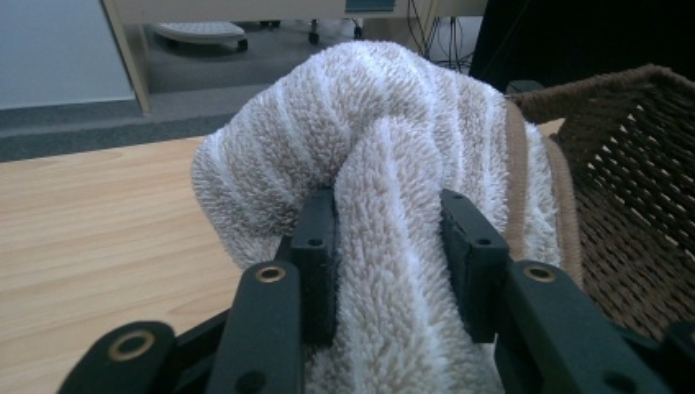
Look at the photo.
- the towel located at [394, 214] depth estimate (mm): 86
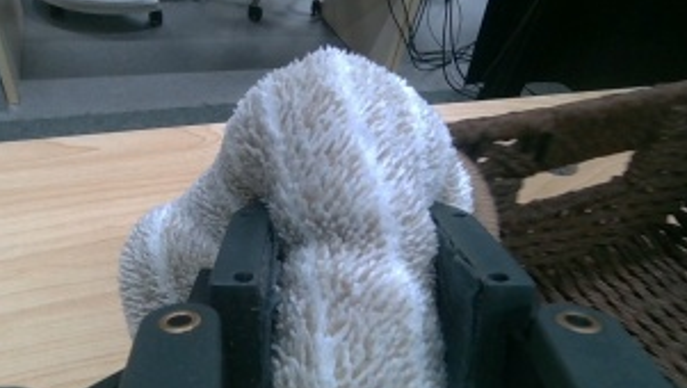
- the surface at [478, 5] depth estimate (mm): 1768
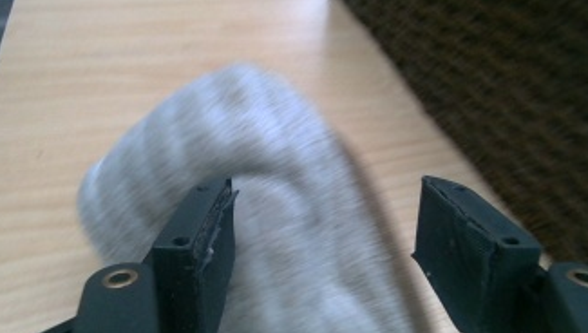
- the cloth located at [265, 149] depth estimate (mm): 137
